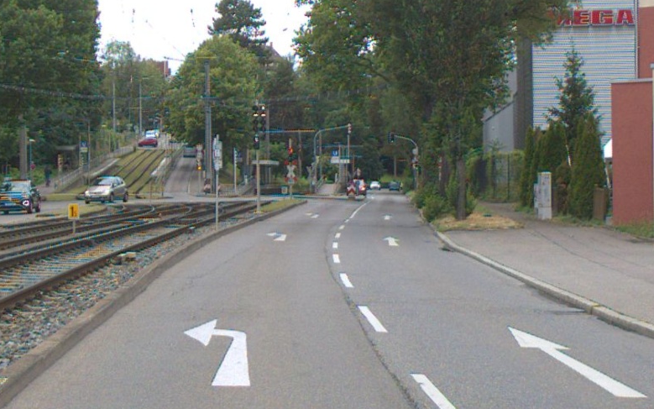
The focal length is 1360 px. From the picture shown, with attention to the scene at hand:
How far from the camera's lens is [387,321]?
48.3 feet

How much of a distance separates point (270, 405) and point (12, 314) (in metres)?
6.65

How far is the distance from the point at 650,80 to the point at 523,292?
1907 cm

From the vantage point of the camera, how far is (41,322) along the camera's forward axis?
45.4 ft

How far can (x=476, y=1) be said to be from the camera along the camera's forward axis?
1650 inches

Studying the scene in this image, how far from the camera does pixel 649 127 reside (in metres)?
37.8

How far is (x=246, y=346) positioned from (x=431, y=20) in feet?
106

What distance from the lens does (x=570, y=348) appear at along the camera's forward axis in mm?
12927

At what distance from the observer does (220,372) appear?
1067cm

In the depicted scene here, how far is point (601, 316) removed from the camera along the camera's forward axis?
1693 centimetres

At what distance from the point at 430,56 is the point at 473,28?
1.65m

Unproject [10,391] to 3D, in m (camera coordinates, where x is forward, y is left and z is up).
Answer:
(9.11, 2.14, -1.21)

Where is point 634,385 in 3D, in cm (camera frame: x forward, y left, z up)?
(1069, -238, -133)

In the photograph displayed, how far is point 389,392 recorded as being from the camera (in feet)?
32.6

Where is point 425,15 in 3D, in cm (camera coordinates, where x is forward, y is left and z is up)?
(4321, -311, 571)

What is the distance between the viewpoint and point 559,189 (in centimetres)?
4877
